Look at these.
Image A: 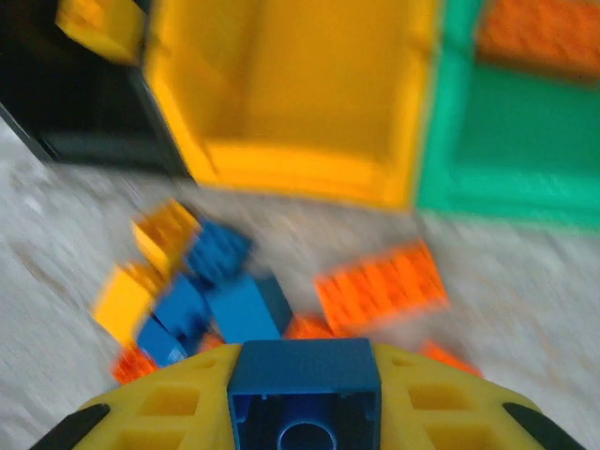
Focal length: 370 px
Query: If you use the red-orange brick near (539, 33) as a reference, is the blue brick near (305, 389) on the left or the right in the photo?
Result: Left
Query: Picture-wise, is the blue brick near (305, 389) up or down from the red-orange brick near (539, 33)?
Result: Down
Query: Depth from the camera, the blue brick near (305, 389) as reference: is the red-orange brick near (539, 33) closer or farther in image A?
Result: Farther
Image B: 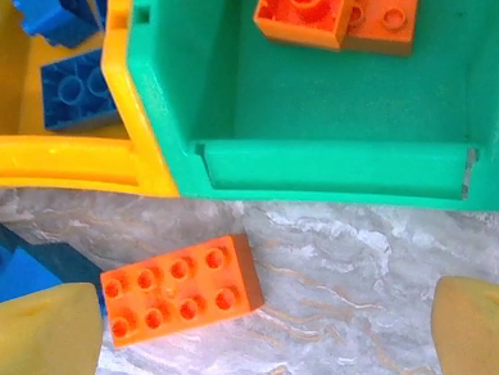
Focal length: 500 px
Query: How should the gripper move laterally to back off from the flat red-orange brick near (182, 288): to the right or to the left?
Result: Right
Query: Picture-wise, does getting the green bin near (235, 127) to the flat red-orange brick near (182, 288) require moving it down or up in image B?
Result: Down
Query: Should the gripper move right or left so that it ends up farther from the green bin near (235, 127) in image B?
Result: Right
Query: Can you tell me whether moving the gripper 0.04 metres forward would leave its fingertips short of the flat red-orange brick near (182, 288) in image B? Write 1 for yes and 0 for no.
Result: 1
